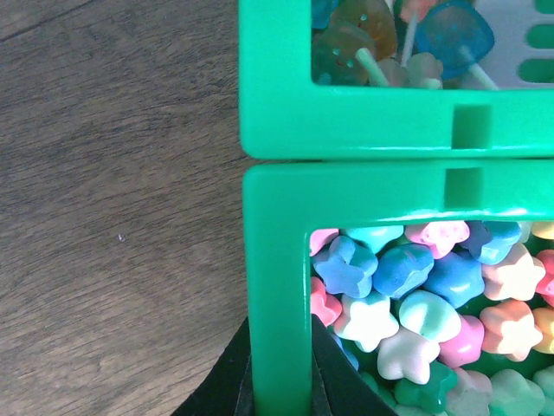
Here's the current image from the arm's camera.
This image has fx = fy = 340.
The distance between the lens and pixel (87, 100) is 120 mm.
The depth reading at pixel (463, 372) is 132 mm.
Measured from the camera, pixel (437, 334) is 122 mm away.
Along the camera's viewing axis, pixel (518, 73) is 114 mm out.
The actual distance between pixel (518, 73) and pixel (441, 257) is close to 69 mm.
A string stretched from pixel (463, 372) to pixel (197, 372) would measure 106 mm.
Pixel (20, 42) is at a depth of 116 mm.
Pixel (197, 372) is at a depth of 137 mm.
